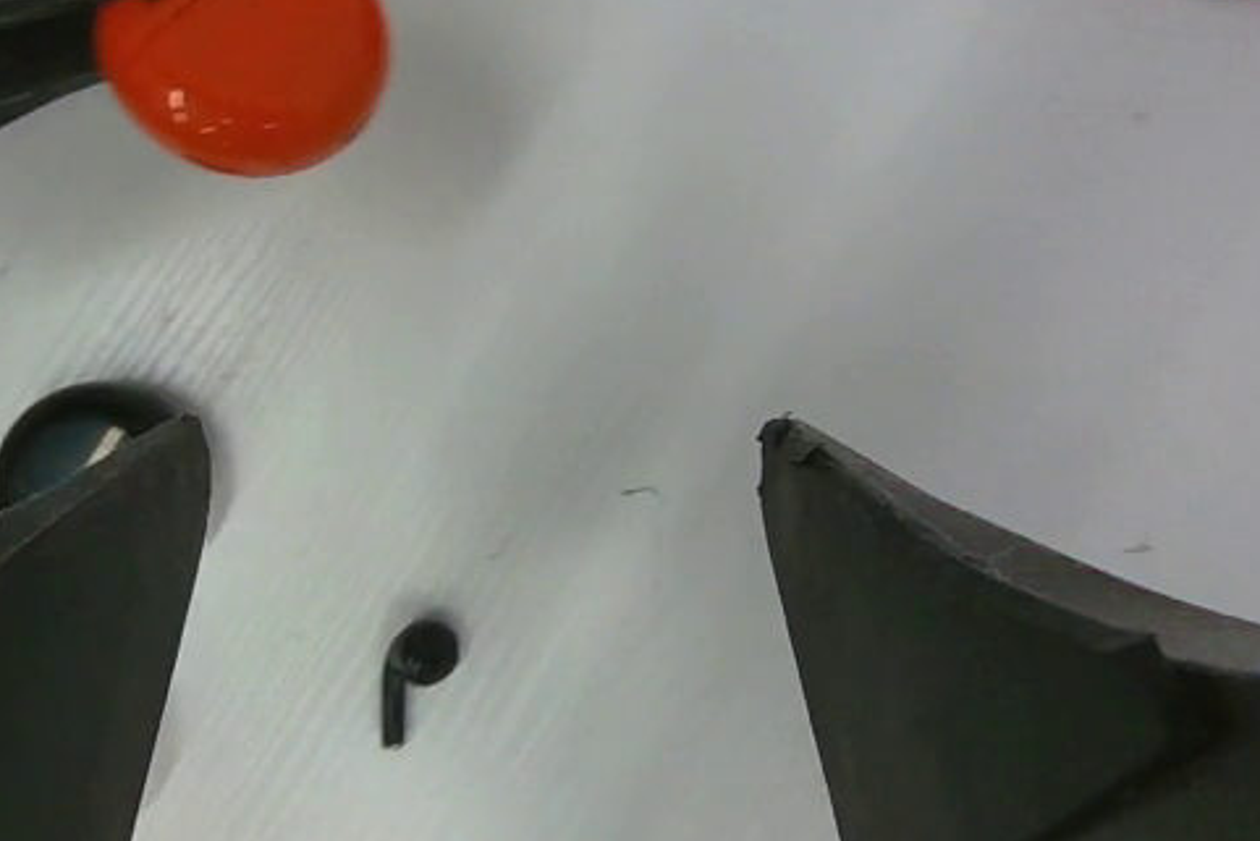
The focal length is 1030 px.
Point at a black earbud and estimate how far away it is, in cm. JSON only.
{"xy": [423, 656], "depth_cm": 24.3}
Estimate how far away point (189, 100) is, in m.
0.166
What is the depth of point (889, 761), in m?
0.103
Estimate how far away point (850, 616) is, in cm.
11.4
